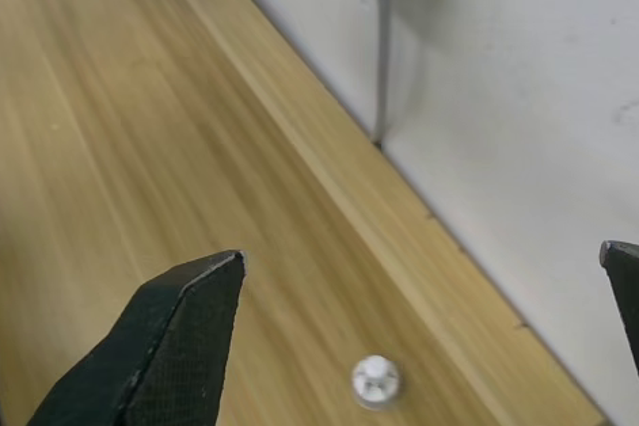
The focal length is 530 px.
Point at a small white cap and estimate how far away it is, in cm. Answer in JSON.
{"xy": [376, 381], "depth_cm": 29.0}
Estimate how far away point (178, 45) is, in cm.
47.6
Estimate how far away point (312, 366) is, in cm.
29.8
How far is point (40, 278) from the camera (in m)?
0.347
